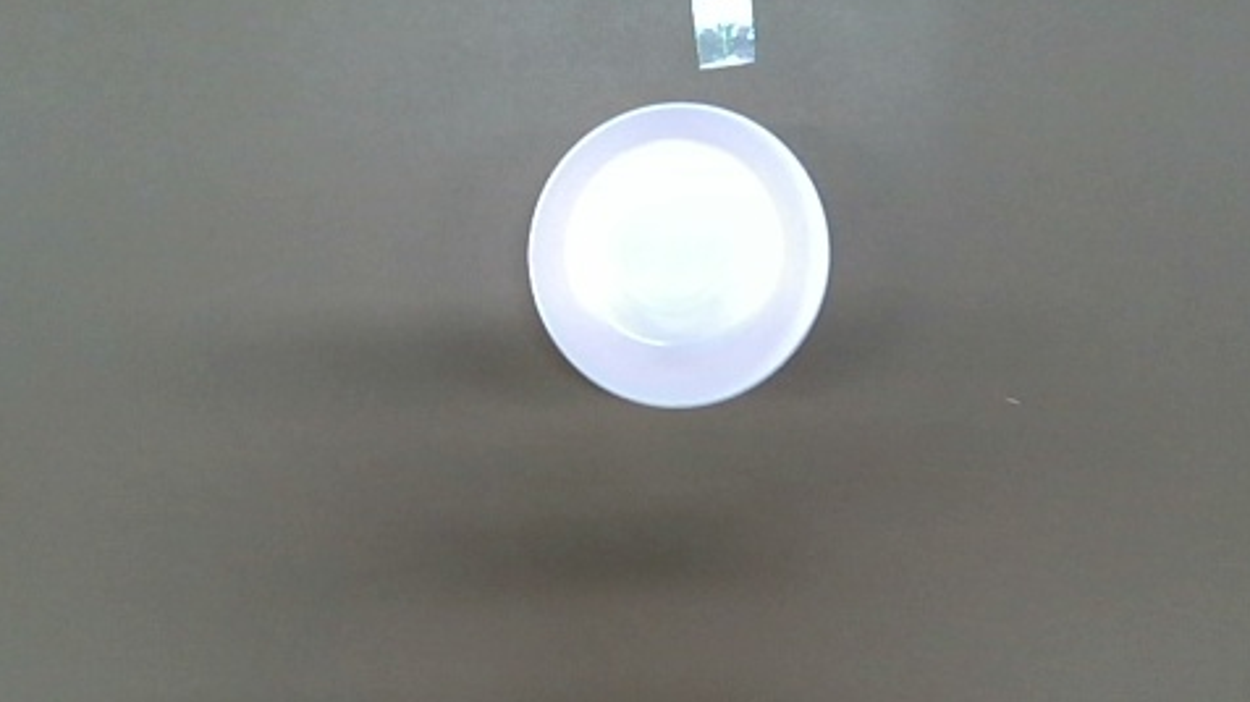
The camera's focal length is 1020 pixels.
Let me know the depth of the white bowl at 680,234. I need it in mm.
440 millimeters or so.
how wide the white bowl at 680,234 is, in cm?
Looks like 12.4 centimeters.
